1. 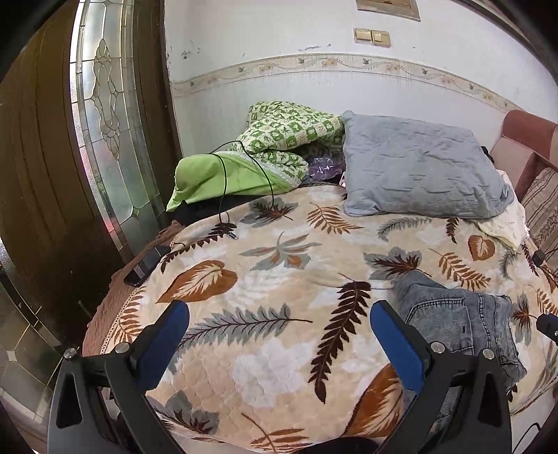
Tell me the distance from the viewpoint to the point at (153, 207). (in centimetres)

About 92.4 cm

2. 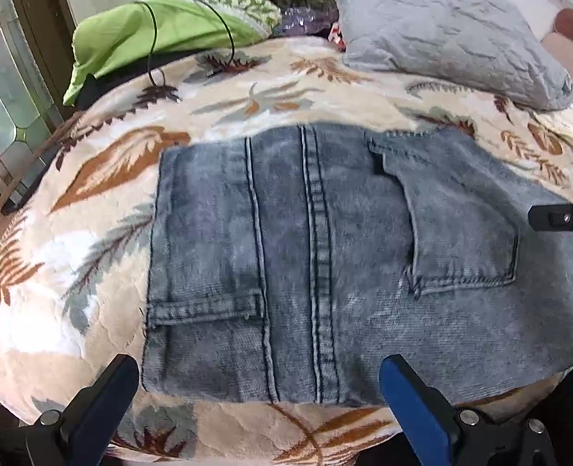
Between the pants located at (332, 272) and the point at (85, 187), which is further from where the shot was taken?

The point at (85, 187)

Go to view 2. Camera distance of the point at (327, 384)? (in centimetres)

About 11.3 cm

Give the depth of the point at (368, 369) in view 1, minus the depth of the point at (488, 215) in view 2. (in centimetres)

5.9 cm

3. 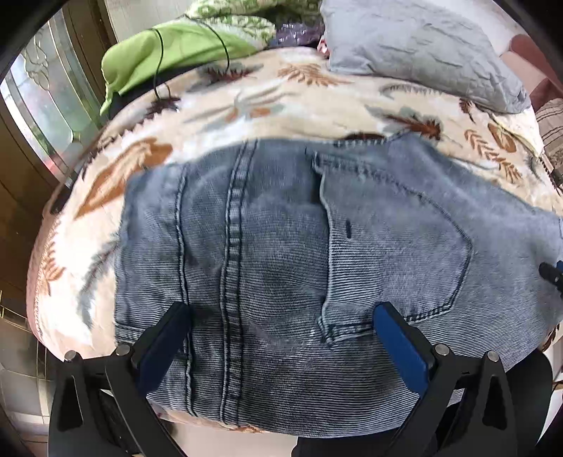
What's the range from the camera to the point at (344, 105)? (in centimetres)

About 25.6 cm

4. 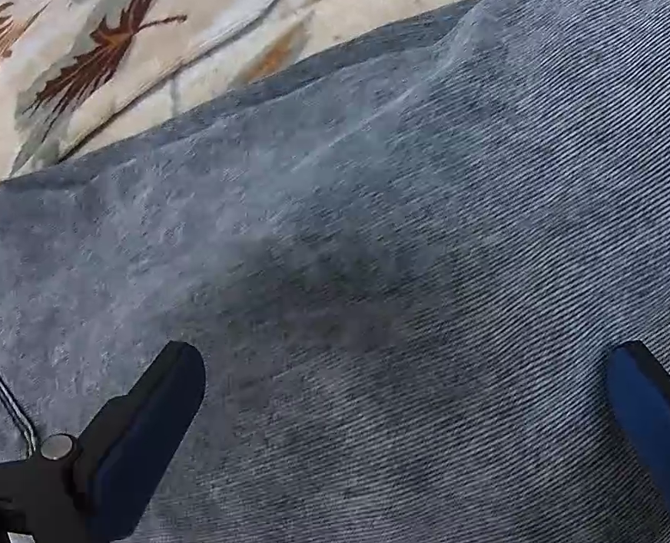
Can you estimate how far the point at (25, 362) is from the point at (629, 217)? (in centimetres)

About 22.3 cm

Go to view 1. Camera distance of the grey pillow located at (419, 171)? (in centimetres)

About 51.8 cm

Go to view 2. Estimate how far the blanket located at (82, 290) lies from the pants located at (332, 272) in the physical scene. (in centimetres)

About 17.3 cm

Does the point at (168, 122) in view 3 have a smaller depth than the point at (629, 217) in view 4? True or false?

False

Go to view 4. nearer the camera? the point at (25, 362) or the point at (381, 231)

The point at (381, 231)

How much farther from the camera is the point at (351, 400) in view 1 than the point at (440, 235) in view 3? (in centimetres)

8.9 cm

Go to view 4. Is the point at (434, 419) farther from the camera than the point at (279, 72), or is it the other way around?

The point at (279, 72)

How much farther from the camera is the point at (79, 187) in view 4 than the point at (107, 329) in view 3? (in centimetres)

5.2 cm

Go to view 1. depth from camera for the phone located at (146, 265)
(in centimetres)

About 45.2 cm

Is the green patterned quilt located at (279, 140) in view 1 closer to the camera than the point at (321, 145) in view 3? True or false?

False

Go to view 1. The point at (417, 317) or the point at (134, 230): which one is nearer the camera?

The point at (417, 317)

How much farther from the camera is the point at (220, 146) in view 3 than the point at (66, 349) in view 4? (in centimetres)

4.8 cm

